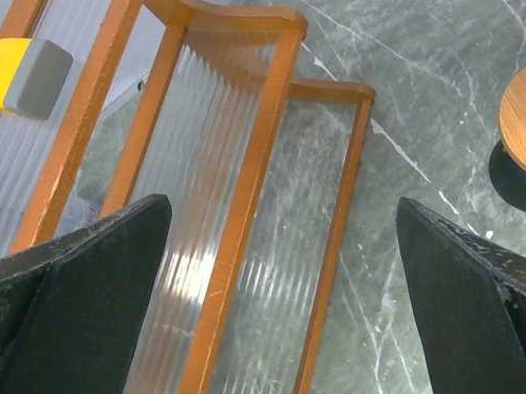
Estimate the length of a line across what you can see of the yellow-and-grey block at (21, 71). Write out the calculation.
True size ≈ 4.3 cm
Opposite edges: (4, 111), (35, 39)
Apparent size = √((35 − 4)² + (111 − 39)²) = 78 px
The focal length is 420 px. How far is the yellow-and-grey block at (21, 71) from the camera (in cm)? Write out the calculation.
Distance from the camera = focal length × true size ÷ apparent size = 420 × 4.3 ÷ 78 = 23.2 cm
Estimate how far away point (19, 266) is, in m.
0.076
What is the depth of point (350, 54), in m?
0.520
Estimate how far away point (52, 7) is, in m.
0.269
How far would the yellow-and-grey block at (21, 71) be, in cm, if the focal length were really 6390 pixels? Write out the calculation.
Distance from the camera = focal length × true size ÷ apparent size = 6390 × 4.3 ÷ 78 = 352.3 cm
